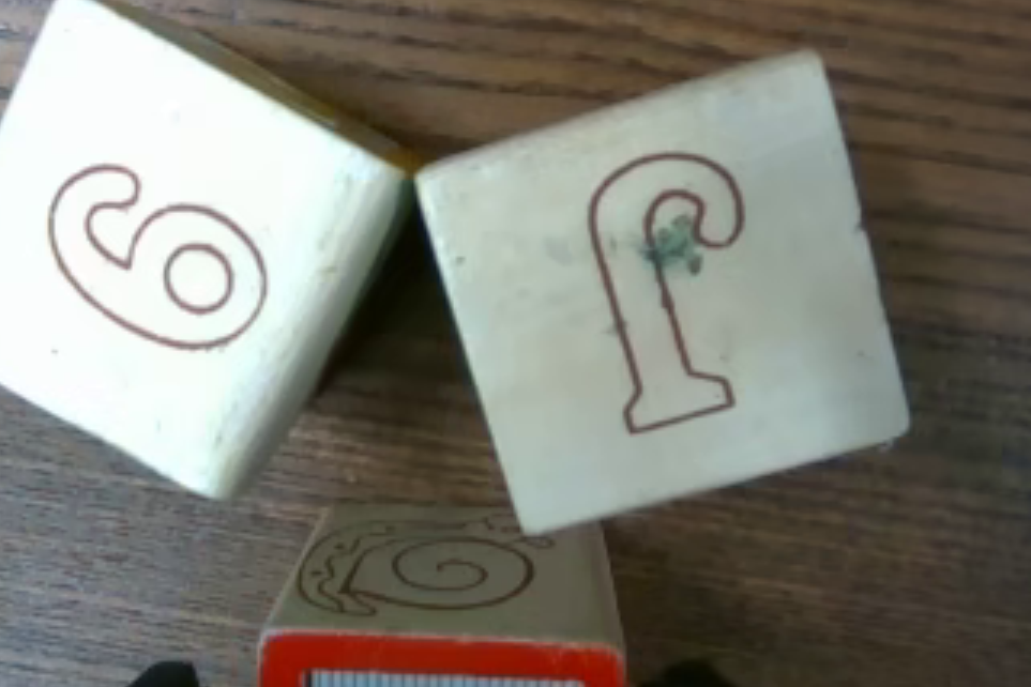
A person stands across from the camera looking straight at it. To that person, is the numbered block at (184,203) on the left or right side of the pale wooden cube at (647,232)? Answer: Right
Suppose the pale wooden cube at (647,232) stays put and the numbered block at (184,203) gets nudged away from it. Seen from the camera, does the numbered block at (184,203) slide right or left? Answer: Left
